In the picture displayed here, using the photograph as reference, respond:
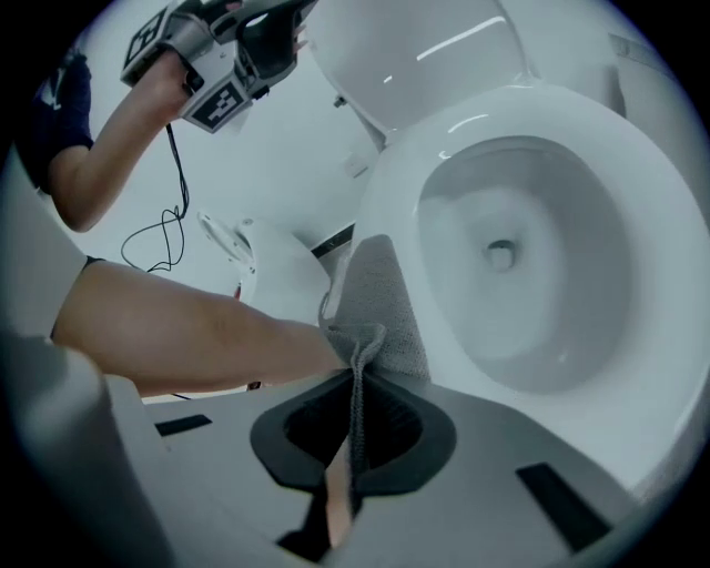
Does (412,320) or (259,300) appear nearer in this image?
(412,320)

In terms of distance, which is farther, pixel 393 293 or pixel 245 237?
pixel 245 237

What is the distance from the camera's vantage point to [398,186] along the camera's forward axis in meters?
0.216

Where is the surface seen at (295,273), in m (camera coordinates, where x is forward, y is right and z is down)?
(0.811, -0.317, -0.063)

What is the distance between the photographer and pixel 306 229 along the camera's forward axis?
102.2 centimetres

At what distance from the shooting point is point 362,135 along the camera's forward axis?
21.95 inches

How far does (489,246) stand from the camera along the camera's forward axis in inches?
13.77

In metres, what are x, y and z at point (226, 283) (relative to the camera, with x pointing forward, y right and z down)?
(1.028, -0.949, -0.018)

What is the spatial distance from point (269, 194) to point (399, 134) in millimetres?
829

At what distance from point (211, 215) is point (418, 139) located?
2.837 feet

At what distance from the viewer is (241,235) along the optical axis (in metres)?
0.674

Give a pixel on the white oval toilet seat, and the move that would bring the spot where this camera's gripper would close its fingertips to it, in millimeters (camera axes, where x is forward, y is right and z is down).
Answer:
[395, 179], offset (114, 61, -211)

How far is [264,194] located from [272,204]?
0.074m

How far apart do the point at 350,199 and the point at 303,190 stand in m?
0.252

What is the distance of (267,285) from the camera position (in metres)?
0.704

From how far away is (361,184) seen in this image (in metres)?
0.759

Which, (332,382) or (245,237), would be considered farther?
(245,237)

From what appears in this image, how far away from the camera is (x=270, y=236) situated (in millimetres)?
734
